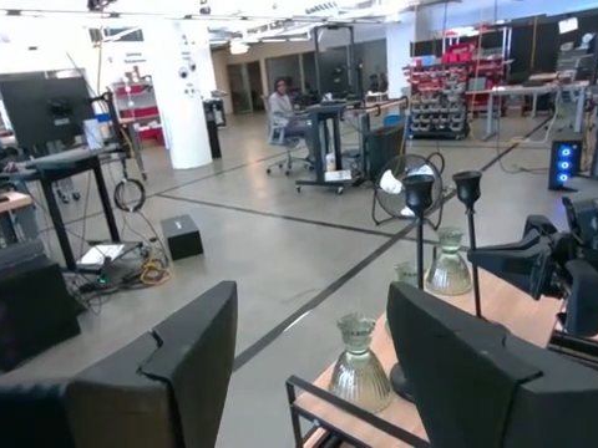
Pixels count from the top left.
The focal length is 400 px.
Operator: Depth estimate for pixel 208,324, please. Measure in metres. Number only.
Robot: 0.077
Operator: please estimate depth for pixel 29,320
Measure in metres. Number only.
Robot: 2.227
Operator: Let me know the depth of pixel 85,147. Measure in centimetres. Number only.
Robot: 322.5
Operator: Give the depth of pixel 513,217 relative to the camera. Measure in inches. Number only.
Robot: 133.7
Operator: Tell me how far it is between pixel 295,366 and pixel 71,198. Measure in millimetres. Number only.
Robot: 4044
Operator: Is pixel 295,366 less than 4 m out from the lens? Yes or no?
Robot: yes
